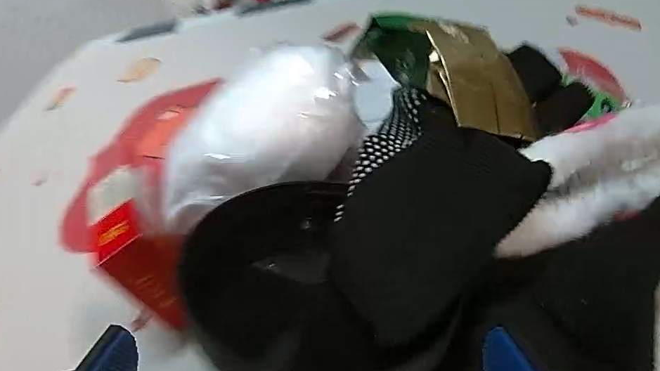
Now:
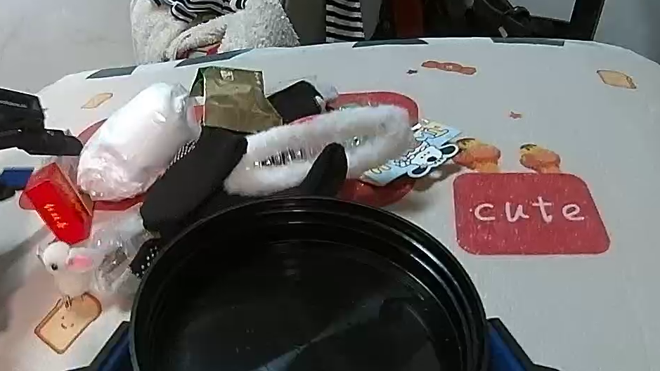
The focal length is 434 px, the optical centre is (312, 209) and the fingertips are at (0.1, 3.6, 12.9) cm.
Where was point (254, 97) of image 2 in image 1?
[503, 73]
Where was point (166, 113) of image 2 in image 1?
[329, 99]
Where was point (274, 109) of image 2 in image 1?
[525, 95]
